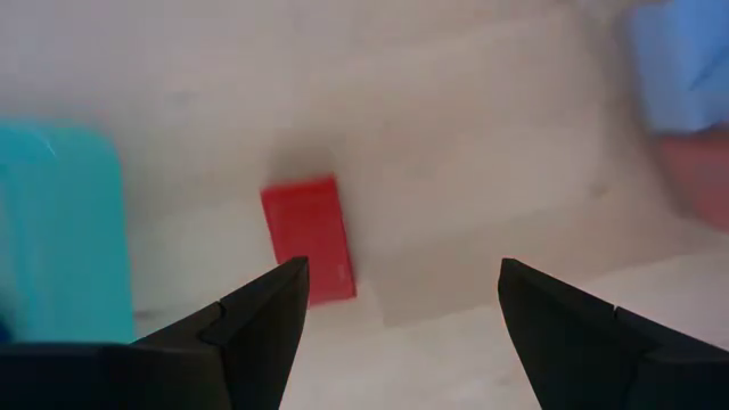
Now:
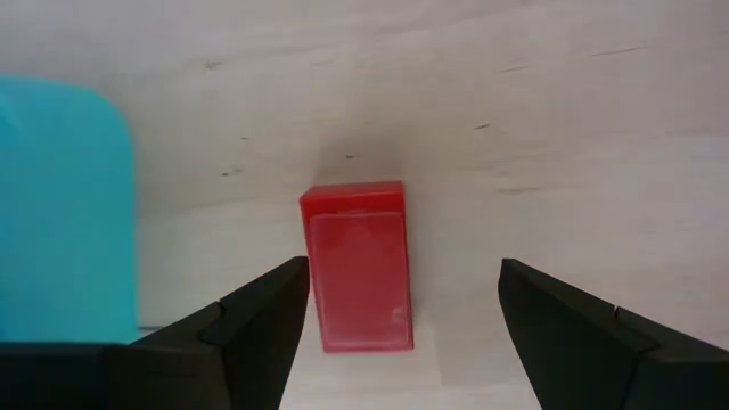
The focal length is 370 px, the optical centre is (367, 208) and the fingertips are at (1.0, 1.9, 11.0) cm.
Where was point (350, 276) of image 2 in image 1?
[303, 246]
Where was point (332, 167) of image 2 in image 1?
[280, 168]
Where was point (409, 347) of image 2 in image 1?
[353, 296]
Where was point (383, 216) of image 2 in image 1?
[323, 199]
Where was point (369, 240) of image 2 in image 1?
[315, 218]
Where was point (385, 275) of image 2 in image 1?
[329, 242]
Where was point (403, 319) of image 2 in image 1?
[346, 274]
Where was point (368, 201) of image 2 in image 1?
[311, 189]
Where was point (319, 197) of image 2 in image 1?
[275, 190]
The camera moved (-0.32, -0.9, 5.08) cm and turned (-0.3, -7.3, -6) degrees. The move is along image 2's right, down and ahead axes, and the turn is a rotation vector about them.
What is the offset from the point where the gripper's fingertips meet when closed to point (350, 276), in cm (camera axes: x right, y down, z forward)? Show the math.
Same point in image 1: (303, 246)
Lens distortion: small
Corrected for the turn = (303, 246) rotated by (0.3, 7.3, 6) degrees = (347, 239)
Disparity in y = 239 − 276 = -37 px
Pixels from centre = 239 − 208 = 31 px
Depth = (focal length × move down − pixels from centre × move ahead) / disparity = (370 × (-0.9) − 31 × 5.08) / (-37) = (-333 − 157.48) / (-37) = -490.48 / (-37) = 13.3 cm
Right of the camera = (x − centre x) × depth / focal length = (350 − 367) × 13.3 / 370 = -0.6 cm
Down from the camera = (y − centre y) × depth / focal length = (276 − 208) × 13.3 / 370 = 2.4 cm
Offset = (right, down, depth) − fingertips = (-0.6, 2.4, 13.3) − (1.0, 1.9, 11.0) = (-1.6, 0.5, 2.3) cm
Would closing now pinch that exact spot? no
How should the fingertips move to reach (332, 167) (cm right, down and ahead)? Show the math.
Same point in image 1: (280, 168)
Lens distortion: small
Corrected for the turn = (280, 168) rotated by (0.3, 7.3, 6) degrees = (333, 161)
Disparity in y = 161 − 167 = -6 px, too small to triangulate
Depth by eye ≈ 13.7 cm
Right of the camera = (x − centre x) × depth / focal length = (332 − 367) × 13.7 / 370 = -1.3 cm
Down from the camera = (y − centre y) × depth / focal length = (167 − 208) × 13.7 / 370 = -1.5 cm
Offset = (right, down, depth) − fingertips = (-1.3, -1.5, 13.7) − (1.0, 1.9, 11.0) = (-2.3, -3.4, 2.7) cm
Would closing now pinch that exact spot? no
